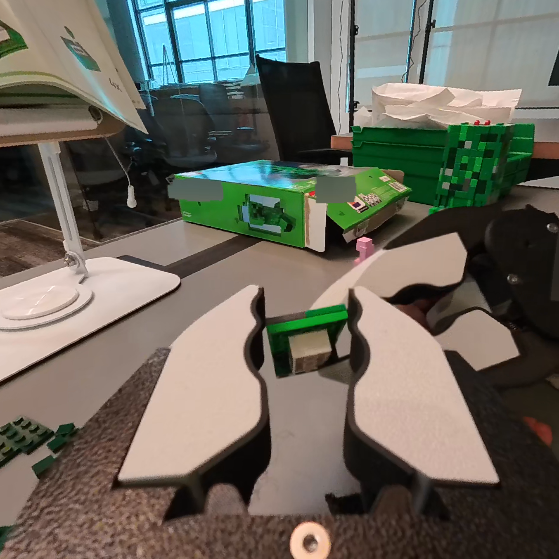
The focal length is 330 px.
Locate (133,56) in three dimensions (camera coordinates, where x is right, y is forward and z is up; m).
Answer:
(-2.083, 5.493, 3.190)

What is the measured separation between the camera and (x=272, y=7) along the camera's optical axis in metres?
4.25

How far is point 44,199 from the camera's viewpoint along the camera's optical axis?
3441mm

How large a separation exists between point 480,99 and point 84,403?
0.67m

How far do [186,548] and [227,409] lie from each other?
3.0 cm

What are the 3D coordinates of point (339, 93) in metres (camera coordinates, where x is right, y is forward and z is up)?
(0.752, 4.185, 2.159)

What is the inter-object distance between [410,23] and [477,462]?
4.67 m

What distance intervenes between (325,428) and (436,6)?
4604 millimetres

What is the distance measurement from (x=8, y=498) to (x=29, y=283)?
28.8 centimetres

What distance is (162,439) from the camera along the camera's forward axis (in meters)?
0.07

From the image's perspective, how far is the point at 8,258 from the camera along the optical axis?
246.1cm

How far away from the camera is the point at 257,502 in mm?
156

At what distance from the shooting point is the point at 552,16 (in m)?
3.01

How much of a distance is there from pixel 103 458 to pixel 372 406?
57mm

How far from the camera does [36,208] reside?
3454 mm

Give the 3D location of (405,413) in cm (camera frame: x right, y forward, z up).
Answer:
(2.9, 7.0, -3.1)

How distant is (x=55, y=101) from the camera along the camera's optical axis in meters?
0.31

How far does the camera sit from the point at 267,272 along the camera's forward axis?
1.328 ft
